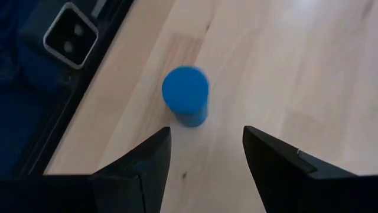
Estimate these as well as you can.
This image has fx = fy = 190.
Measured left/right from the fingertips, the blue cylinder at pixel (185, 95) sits 1.3 cm left.
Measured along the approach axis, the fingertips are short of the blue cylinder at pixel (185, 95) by 2.0 cm.
